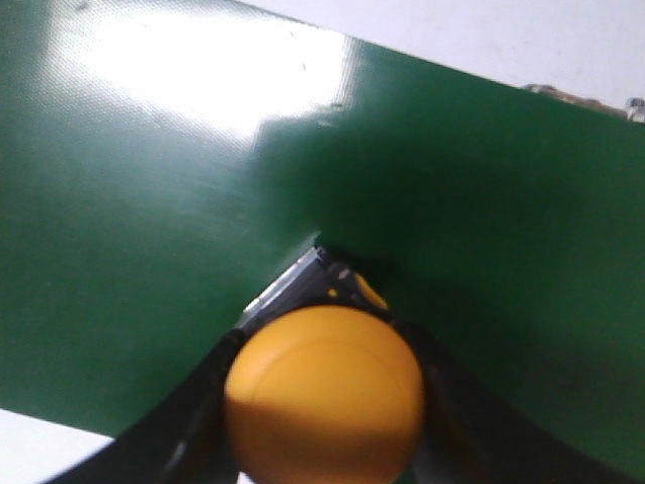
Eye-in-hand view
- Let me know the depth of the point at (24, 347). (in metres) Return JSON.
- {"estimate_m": 0.166}
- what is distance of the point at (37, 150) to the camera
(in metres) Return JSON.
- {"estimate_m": 0.155}
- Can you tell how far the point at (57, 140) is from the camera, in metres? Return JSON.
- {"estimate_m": 0.155}
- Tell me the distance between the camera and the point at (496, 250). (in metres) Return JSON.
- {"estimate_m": 0.161}
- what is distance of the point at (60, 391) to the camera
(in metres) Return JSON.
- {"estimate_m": 0.168}
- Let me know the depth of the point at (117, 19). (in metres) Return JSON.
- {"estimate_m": 0.149}
